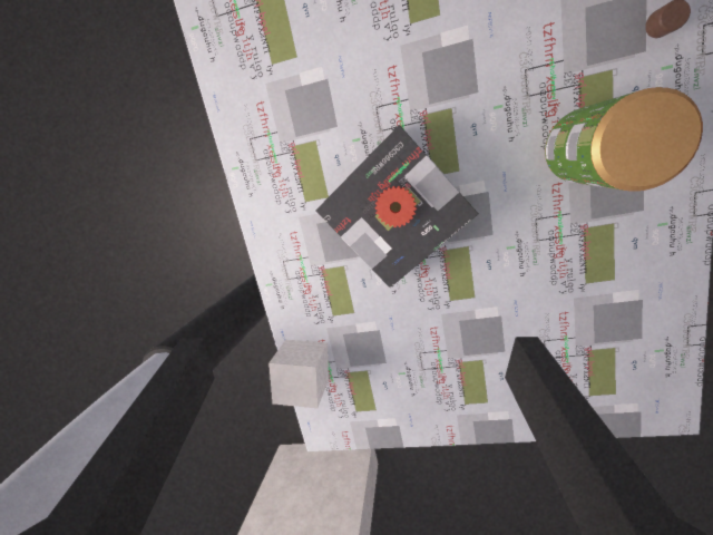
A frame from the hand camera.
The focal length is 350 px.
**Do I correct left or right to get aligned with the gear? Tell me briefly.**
Going by the photo, right.

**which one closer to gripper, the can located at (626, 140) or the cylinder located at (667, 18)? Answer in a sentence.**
The can sits closer.

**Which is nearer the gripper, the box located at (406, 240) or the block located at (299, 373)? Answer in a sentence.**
The box is the closer one.

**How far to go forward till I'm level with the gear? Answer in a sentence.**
That'd be 0.269 m.

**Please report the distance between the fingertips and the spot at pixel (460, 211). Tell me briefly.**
Around 0.295 m to the spot at pixel (460, 211).

